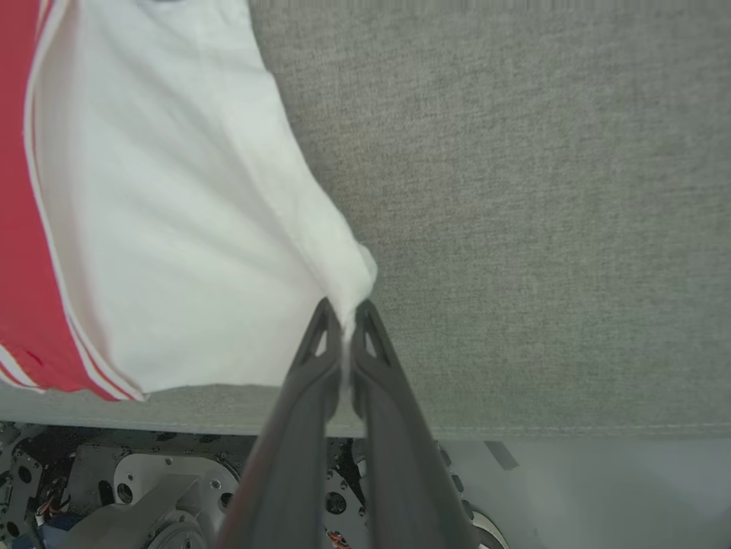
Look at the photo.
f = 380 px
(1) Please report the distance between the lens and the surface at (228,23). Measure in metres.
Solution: 0.115 metres
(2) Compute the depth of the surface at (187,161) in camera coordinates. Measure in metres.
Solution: 0.124 metres
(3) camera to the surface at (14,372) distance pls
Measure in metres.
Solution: 0.155 metres
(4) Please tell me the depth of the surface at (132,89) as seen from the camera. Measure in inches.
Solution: 4.7 inches
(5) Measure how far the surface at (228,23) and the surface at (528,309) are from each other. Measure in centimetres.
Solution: 13.9 centimetres
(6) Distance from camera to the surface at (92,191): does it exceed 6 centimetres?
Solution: yep
